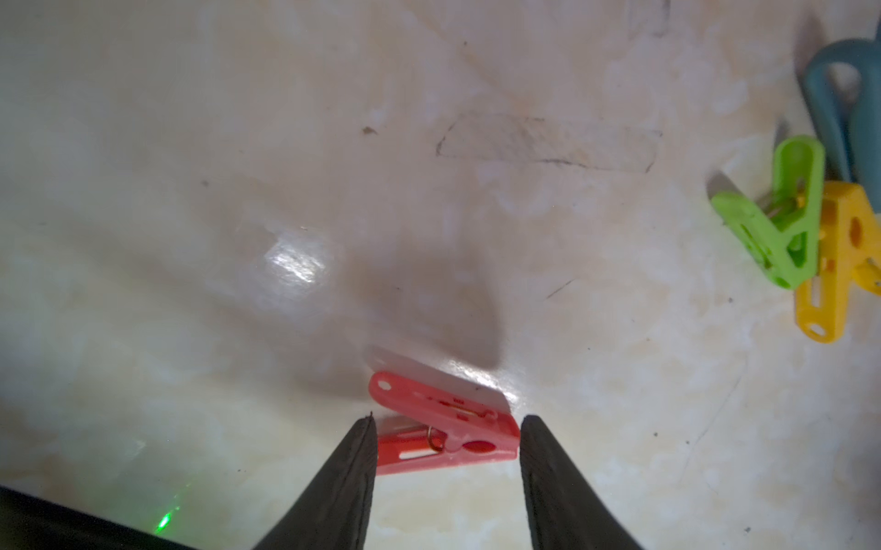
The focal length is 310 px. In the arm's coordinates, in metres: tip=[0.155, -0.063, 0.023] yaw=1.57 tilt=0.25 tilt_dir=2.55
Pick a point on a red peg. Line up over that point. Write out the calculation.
Red peg: at (405, 394)
Going straight down, the gripper lands at: (440, 430)
Gap right in the picture ≈ -0.011 m
Gap up in the picture ≈ 0.011 m
Picture right, in the arm's axes = (cos(yaw), sin(yaw)) = (cos(1.57), sin(1.57)) = (0.001, 1.000)
Picture up, in the arm's axes = (-sin(yaw), cos(yaw)) = (-1.000, 0.001)
Move = gap right × picture right + gap up × picture up = -0.011 × (0.001, 1.000) + 0.011 × (-1.000, 0.001) = (-0.011, -0.011) m
Goal = tip + move = (0.155, -0.063) + (-0.011, -0.011) = (0.144, -0.074) m
Length of the move = √((-0.011)² + (-0.011)²) = 0.016 m
Lined up to begin with (within 0.02 m)? 0.016 < 0.02, so yes
